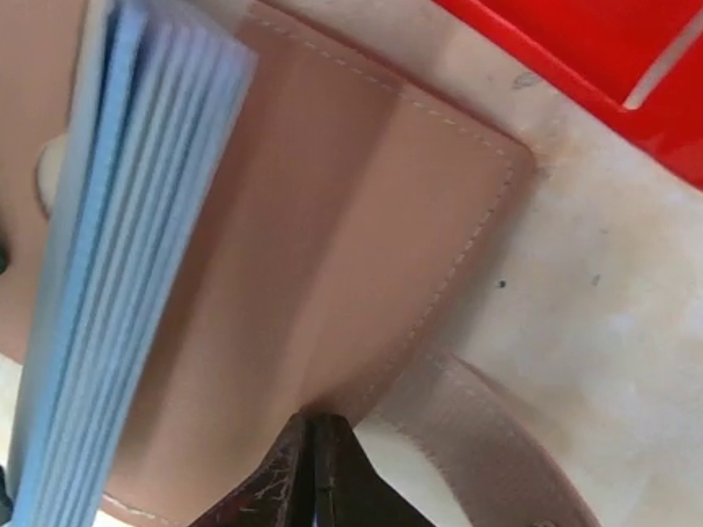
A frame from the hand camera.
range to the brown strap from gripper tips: 4.3 cm
